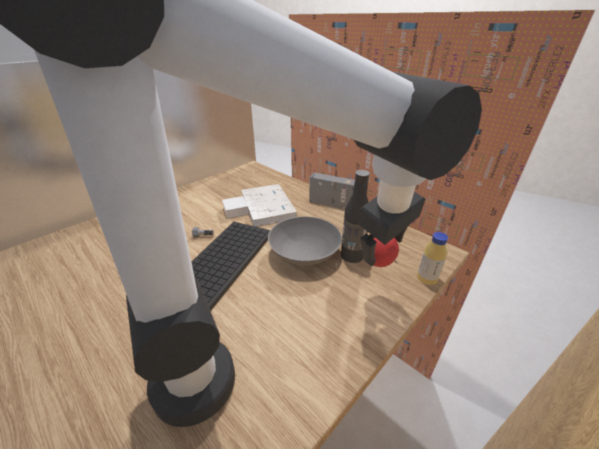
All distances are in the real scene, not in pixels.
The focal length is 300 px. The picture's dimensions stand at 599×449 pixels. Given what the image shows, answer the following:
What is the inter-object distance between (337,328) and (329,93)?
1.503 feet

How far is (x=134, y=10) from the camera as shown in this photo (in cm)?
19.9

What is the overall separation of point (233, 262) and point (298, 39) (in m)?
0.565

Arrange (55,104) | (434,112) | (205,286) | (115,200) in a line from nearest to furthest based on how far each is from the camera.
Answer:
(55,104) < (115,200) < (434,112) < (205,286)

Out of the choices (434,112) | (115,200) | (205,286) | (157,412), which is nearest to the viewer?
(115,200)

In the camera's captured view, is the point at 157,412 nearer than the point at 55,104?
No

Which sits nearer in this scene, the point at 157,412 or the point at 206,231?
the point at 157,412

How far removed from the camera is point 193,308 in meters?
0.380

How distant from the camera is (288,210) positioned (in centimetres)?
91.4

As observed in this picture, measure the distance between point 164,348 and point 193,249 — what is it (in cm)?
46.6

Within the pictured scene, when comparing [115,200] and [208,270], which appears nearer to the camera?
[115,200]

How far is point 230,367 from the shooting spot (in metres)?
0.494

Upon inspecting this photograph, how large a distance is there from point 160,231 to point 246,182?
0.838 m

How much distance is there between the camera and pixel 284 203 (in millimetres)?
947

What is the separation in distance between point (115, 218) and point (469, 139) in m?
0.387

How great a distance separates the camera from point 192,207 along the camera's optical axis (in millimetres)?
979

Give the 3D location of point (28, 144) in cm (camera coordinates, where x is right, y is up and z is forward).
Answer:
(-67.6, 20.1, 75.5)

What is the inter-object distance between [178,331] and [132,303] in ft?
0.202

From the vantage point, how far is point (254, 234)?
32.58 inches

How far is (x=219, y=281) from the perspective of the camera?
680 mm

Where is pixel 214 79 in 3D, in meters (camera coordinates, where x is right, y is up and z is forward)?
(-0.071, 0.121, 0.253)

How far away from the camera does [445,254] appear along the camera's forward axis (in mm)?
648

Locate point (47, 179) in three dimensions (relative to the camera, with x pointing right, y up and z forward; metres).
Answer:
(-0.675, 0.119, 0.810)
